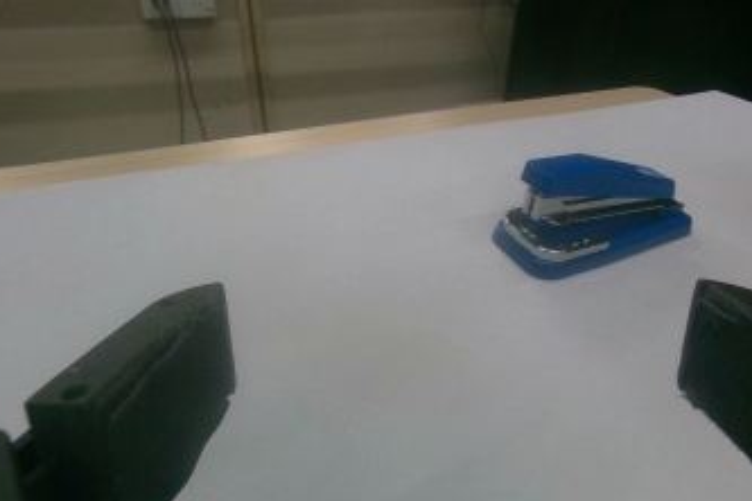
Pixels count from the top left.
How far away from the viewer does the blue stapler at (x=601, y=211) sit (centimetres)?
About 29.6 cm.

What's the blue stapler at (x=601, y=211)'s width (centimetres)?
About 6.6 cm.

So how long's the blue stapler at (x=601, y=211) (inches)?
About 4.6 in.

